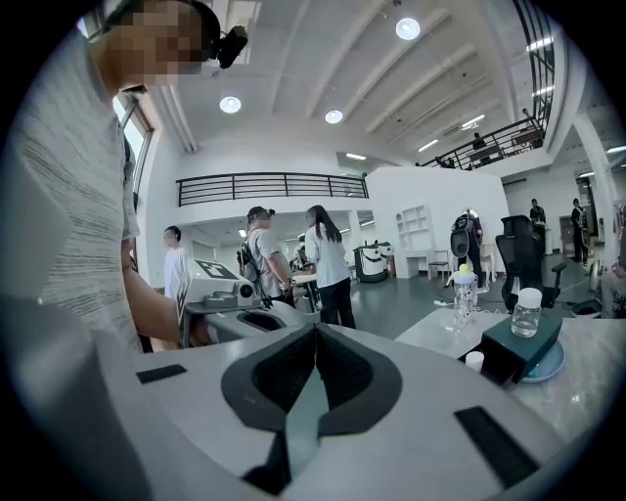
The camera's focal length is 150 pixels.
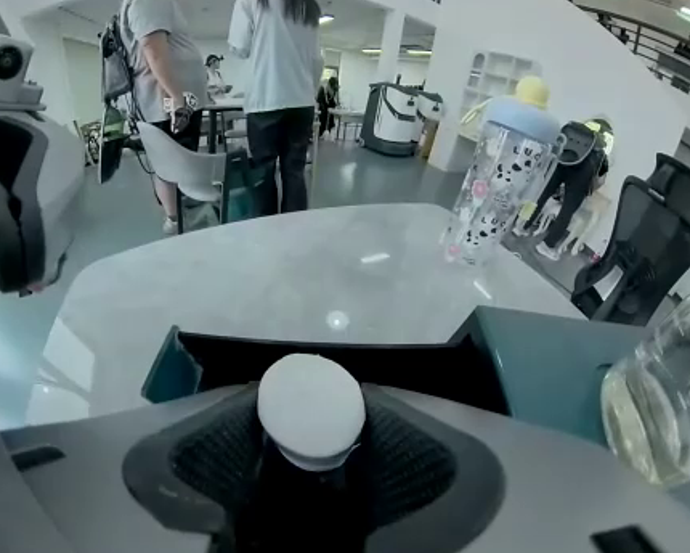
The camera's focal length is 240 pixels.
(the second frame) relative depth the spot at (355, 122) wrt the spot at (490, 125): 3.26 m.
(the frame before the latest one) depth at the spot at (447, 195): 2.71 m.
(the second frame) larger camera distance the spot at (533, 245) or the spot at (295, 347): The spot at (533, 245).
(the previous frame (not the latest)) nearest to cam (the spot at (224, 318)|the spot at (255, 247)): The spot at (224, 318).
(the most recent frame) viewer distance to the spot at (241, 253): 0.28 m.
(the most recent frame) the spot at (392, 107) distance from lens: 2.98 m.
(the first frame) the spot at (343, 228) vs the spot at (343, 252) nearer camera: The spot at (343, 252).
